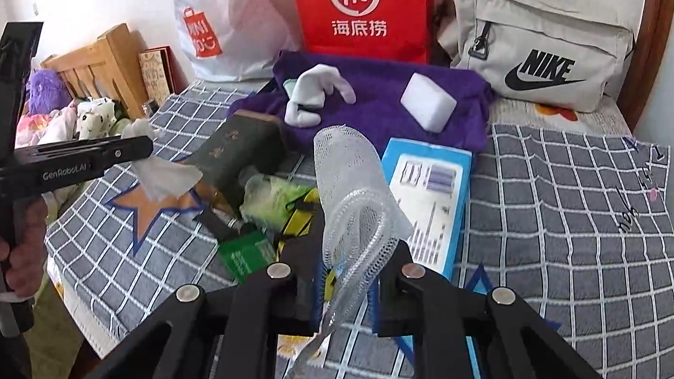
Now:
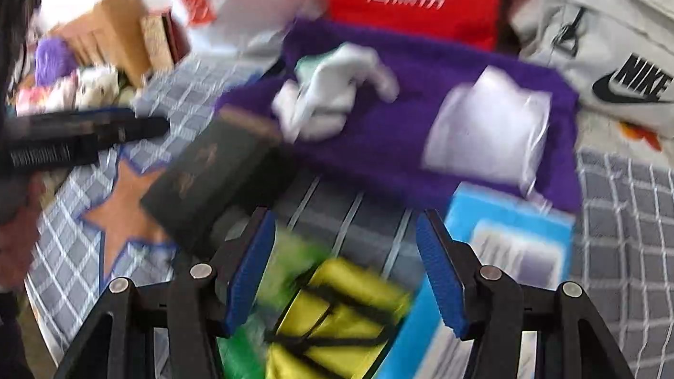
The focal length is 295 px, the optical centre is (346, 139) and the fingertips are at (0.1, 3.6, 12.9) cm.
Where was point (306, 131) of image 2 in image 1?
[296, 119]
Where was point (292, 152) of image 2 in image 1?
[288, 133]
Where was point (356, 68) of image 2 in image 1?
[326, 79]
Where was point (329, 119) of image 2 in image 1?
[310, 113]
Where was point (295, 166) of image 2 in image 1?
[288, 146]
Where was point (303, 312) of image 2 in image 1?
[298, 220]
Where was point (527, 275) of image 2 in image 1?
[435, 179]
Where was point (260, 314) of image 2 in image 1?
[270, 231]
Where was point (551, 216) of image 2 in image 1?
[455, 149]
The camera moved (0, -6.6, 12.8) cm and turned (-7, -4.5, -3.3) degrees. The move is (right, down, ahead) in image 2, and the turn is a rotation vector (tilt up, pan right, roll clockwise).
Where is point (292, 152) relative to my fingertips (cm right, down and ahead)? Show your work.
Match in image 1: (288, 133)
Lens distortion: small
Without the rotation = (288, 133) rotated by (7, 4.5, 3.3) degrees = (313, 94)
Shift in y = 94 - 152 = -58 px
Pixels from centre = 94 - 139 = -45 px
Depth = (focal length * move down - pixels from centre * move ahead) / shift = (295 * (-6.6) - (-45) * 12.8) / (-58) = (-1947 - (-576)) / (-58) = -1371 / (-58) = 23.6 cm
Right of the camera = (x - centre x) * depth / focal length = (292 - 346) * 23.6 / 295 = -4.3 cm
Down from the camera = (y - centre y) * depth / focal length = (152 - 139) * 23.6 / 295 = 1.0 cm
Offset = (right, down, depth) - fingertips = (-4.3, 1.0, 23.6) - (0.1, 3.6, 12.9) = (-4.4, -2.6, 10.7) cm
Between the fingers? no
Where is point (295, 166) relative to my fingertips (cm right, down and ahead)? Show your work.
Match in image 1: (288, 146)
Lens distortion: small
Without the rotation = (288, 146) rotated by (7, 4.5, 3.3) degrees = (312, 107)
Shift in y = 107 - 166 = -59 px
Pixels from centre = 107 - 139 = -32 px
Depth = (focal length * move down - pixels from centre * move ahead) / shift = (295 * (-6.6) - (-32) * 12.8) / (-59) = (-1947 - (-409.6)) / (-59) = -1537.4 / (-59) = 26.1 cm
Right of the camera = (x - centre x) * depth / focal length = (295 - 346) * 26.1 / 295 = -4.5 cm
Down from the camera = (y - centre y) * depth / focal length = (166 - 139) * 26.1 / 295 = 2.4 cm
Offset = (right, down, depth) - fingertips = (-4.5, 2.4, 26.1) - (0.1, 3.6, 12.9) = (-4.6, -1.2, 13.2) cm
Between the fingers? no
